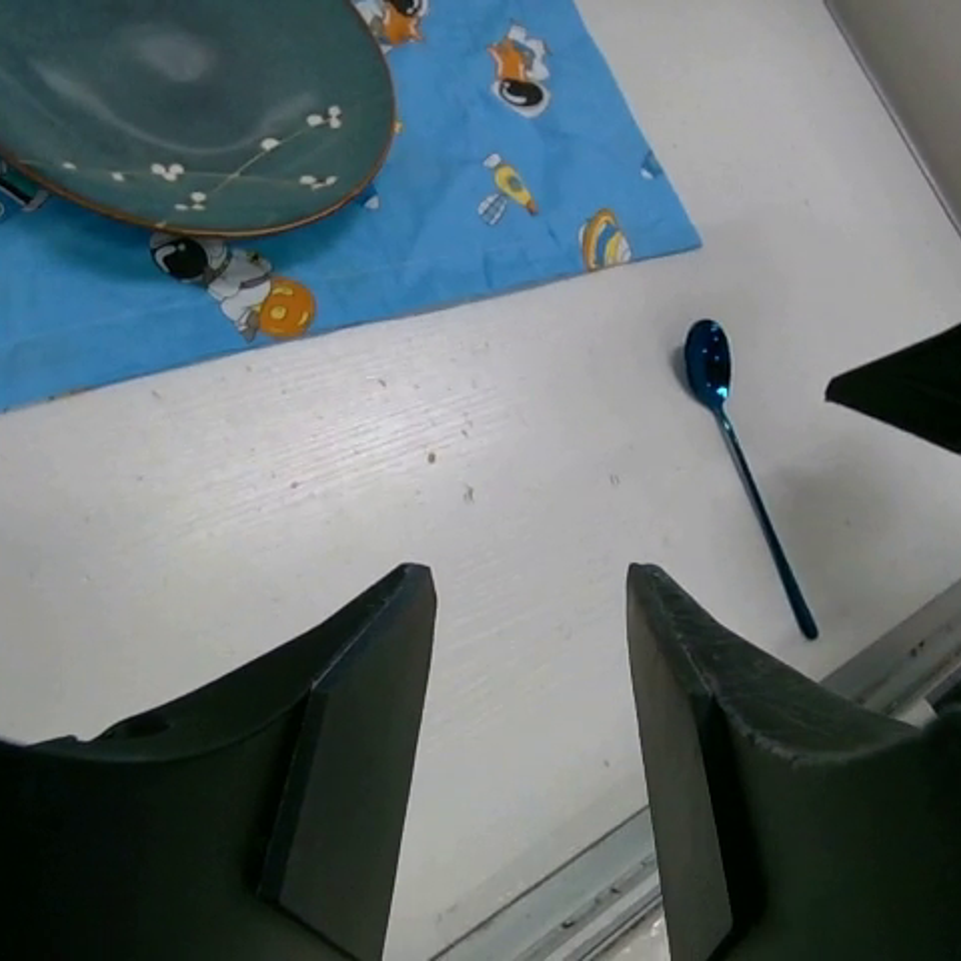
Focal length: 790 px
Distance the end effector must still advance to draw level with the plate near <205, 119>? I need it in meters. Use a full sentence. The forward distance from the fingertips along the gripper's axis to the plate near <205, 119> is 0.321 m.
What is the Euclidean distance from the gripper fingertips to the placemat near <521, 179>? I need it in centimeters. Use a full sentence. The Euclidean distance from the gripper fingertips to the placemat near <521, 179> is 40.2 cm.
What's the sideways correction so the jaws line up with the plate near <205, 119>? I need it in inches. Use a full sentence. For the fingers to line up with the plate near <205, 119>, the hand should shift 6.9 in to the left.
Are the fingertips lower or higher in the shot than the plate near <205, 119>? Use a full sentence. The fingertips are lower in the shot.
